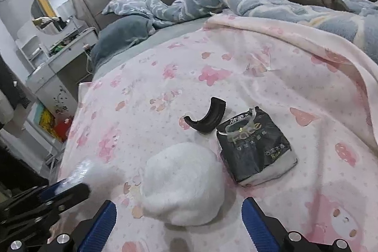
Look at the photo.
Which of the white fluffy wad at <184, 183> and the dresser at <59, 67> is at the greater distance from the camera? The dresser
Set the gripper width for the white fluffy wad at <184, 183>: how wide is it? Roughly 6.5 centimeters
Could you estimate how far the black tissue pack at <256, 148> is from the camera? Roughly 14.0 centimeters
